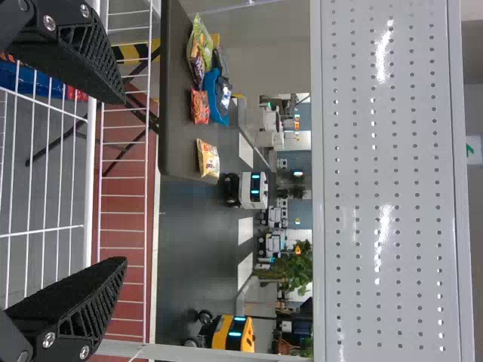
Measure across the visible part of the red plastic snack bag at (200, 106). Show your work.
Real size ~ 15.2 cm
Edge pixels: (200, 91), (201, 123)
Apparent size = sqrt((201 - 200)**2 + (123 - 91)**2) = 32 px
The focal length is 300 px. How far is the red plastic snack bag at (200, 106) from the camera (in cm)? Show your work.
Depth = focal length * real size / apparent size = 300 * 15.2 / 32 = 142.5 cm
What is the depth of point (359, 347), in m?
0.38
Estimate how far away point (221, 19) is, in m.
1.73
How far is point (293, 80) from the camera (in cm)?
217.2
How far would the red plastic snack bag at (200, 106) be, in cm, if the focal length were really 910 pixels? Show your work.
Depth = focal length * real size / apparent size = 910 * 15.2 / 32 = 432.2 cm
